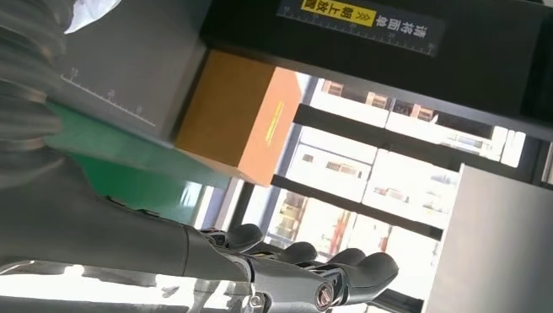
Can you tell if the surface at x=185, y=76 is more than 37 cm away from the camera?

Yes

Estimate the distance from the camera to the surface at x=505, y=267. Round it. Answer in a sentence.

It's roughly 215 cm from the lens.

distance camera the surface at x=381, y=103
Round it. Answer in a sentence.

The depth is 293 cm.

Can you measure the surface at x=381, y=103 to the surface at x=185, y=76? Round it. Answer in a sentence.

That's roughly 267 cm.

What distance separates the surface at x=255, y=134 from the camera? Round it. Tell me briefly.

About 53 cm.

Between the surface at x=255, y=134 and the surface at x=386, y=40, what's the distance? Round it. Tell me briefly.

approx 22 cm

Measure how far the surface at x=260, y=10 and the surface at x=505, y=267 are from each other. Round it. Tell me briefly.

Best guess: 240 cm.

